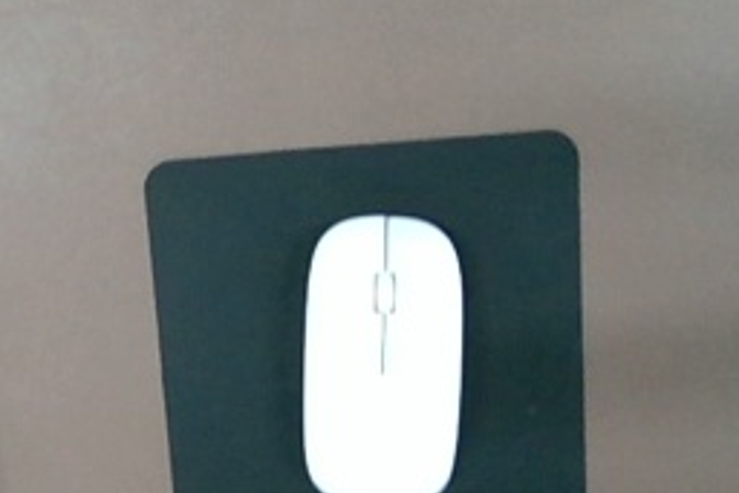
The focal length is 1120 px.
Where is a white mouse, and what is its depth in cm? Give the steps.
Location: (385, 295)
Edge pixels: (304, 361), (460, 361)
Apparent size = 460 - 304 = 156 px
True size ≈ 5.8 cm
Distance from the camera = focal length × true size / apparent size = 1120 × 5.8 / 156 = 41.6 cm
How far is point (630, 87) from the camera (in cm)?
41.2
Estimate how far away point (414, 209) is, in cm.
42.8
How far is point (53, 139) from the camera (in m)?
0.44
